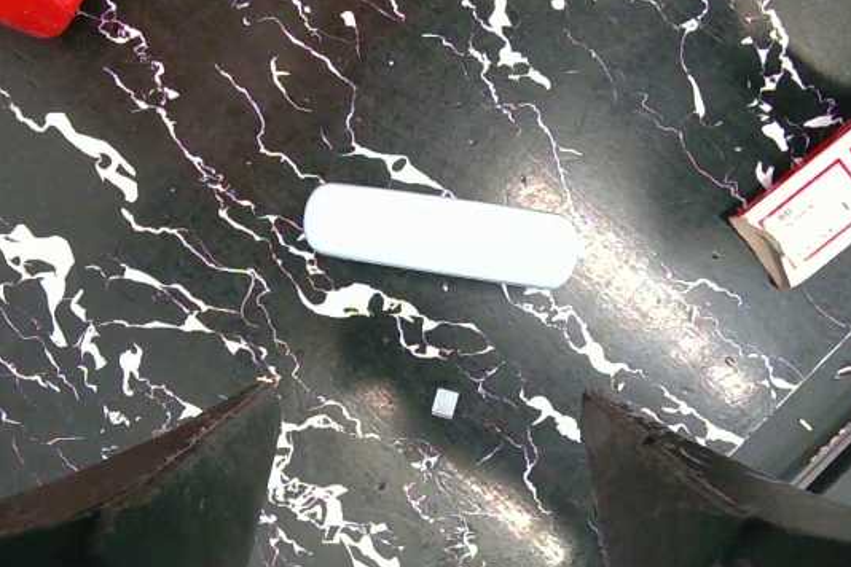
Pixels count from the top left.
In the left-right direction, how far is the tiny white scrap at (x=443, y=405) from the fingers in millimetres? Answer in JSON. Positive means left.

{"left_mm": -6}

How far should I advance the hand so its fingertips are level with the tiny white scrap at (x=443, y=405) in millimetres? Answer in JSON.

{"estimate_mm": 72}

